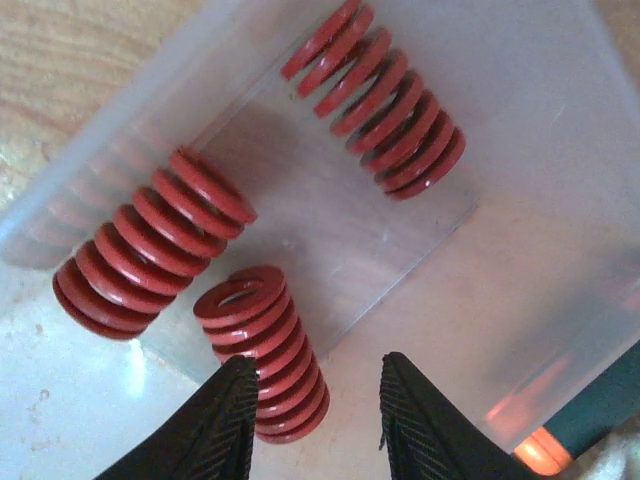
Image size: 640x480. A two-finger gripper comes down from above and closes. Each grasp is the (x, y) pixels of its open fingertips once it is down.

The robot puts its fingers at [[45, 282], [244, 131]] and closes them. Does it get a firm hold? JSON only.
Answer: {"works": true}

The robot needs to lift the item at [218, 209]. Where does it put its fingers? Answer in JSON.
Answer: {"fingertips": [[50, 295], [283, 173]]}

